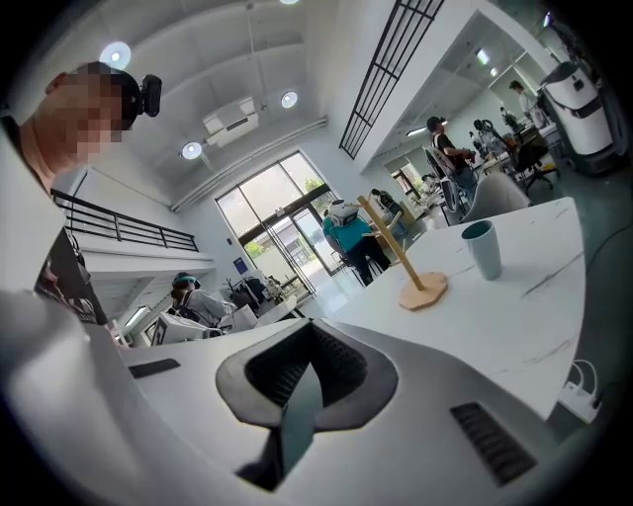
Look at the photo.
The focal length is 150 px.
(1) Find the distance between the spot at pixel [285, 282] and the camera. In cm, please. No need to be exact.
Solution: Approximately 433 centimetres.
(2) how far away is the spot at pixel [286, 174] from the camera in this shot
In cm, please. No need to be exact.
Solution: Its depth is about 463 centimetres.
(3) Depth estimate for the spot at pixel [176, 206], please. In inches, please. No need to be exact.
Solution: 138 inches.
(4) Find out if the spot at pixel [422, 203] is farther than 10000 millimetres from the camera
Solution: No
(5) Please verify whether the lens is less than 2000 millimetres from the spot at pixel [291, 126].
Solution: No
